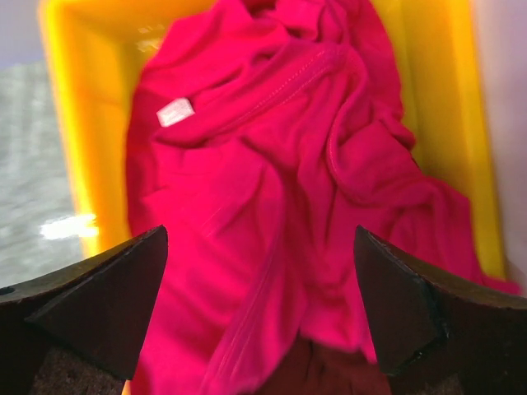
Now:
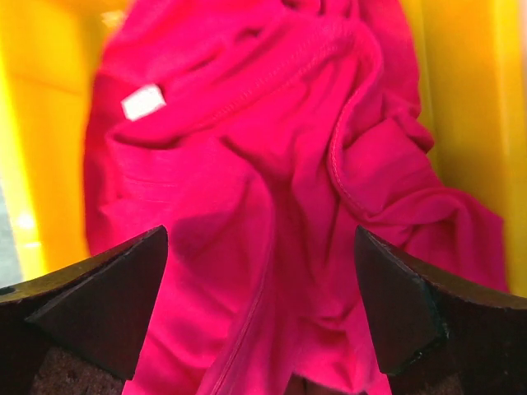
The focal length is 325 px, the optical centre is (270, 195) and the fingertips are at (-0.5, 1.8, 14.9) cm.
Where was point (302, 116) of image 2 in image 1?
[305, 120]
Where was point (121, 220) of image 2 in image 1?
[157, 208]
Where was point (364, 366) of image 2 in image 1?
[359, 325]
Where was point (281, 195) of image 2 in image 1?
[289, 183]
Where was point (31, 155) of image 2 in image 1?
[87, 156]
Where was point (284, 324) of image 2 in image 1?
[293, 289]
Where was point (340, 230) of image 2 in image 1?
[338, 210]
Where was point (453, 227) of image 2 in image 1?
[430, 209]
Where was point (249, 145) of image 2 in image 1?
[263, 143]
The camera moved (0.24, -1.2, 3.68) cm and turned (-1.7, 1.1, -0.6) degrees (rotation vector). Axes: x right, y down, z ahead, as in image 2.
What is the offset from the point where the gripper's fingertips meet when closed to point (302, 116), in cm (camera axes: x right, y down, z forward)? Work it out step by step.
Same point in image 1: (305, 120)
Lens distortion: small
With the camera's turn undone = (305, 120) rotated by (1.7, -1.1, 0.6) degrees = (300, 110)
Shift in y = 110 - 116 = -6 px, too small to triangulate
Depth ≈ 17.2 cm
Right of the camera = (x - centre x) · depth / focal length = (302 - 270) · 17.2 / 325 = 1.7 cm
Down from the camera = (y - centre y) · depth / focal length = (116 - 195) · 17.2 / 325 = -4.2 cm
Offset = (right, down, depth) - fingertips = (1.7, -4.2, 17.2) - (-0.5, 1.8, 14.9) = (2.2, -6.0, 2.3) cm
Would closing now pinch that exact spot? no
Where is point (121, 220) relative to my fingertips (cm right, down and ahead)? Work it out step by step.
Same point in image 1: (157, 208)
Lens distortion: small
With the camera's turn undone = (157, 208) rotated by (1.7, -1.1, 0.6) degrees = (150, 197)
Shift in x = 150 - 121 = 29 px
Pixels from centre = 150 - 270 = -120 px
Depth = (focal length · move right - pixels from centre · move ahead) / shift = (325 · 0.24 - (-120) · 3.68) / 29 = (78 - (-441.6)) / 29 = 519.6 / 29 = 17.9 cm
Right of the camera = (x - centre x) · depth / focal length = (121 - 270) · 17.9 / 325 = -8.2 cm
Down from the camera = (y - centre y) · depth / focal length = (220 - 195) · 17.9 / 325 = 1.4 cm
Offset = (right, down, depth) - fingertips = (-8.2, 1.4, 17.9) - (-0.5, 1.8, 14.9) = (-7.7, -0.4, 3.0) cm
Would closing now pinch that exact spot? no
